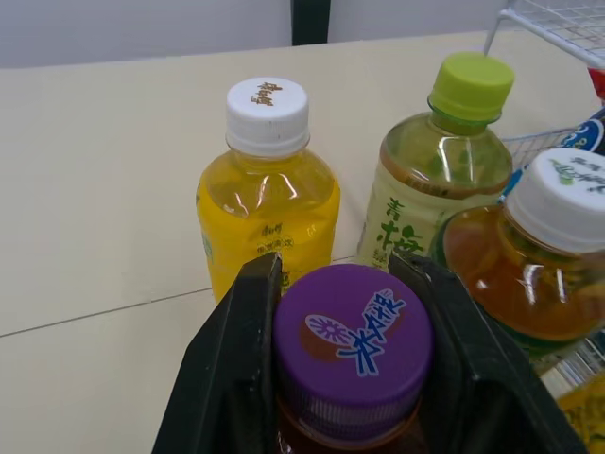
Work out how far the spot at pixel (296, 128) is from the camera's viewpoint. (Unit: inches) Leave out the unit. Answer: 5.0
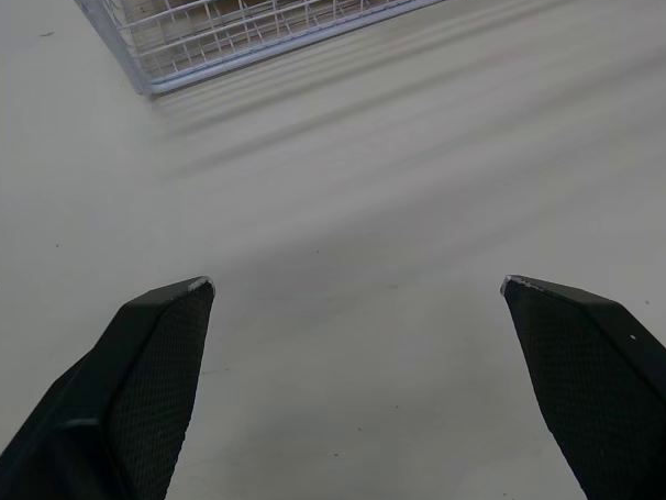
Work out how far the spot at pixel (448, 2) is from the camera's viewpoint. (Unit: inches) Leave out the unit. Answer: 9.0
